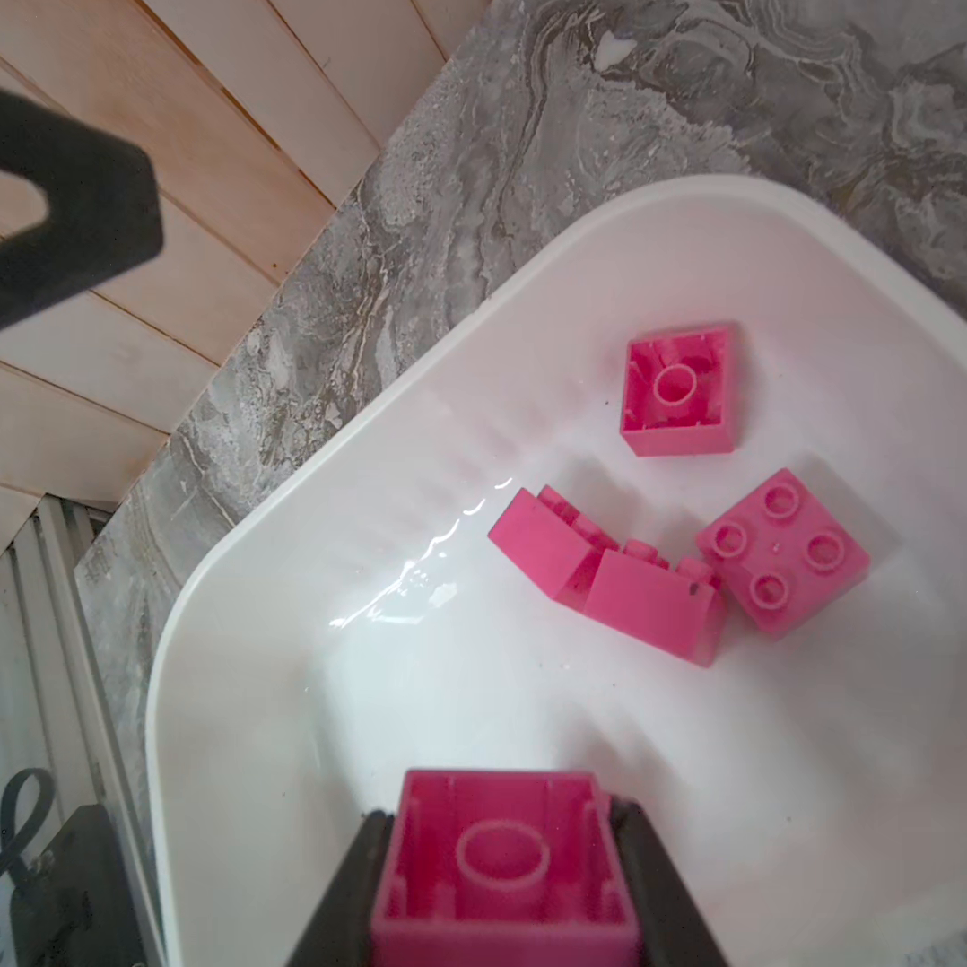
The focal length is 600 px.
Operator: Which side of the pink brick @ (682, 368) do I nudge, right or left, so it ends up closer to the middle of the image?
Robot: right
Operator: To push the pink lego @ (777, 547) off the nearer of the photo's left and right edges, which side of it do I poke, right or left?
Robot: left
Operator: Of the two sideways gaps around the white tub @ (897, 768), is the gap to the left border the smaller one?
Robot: no
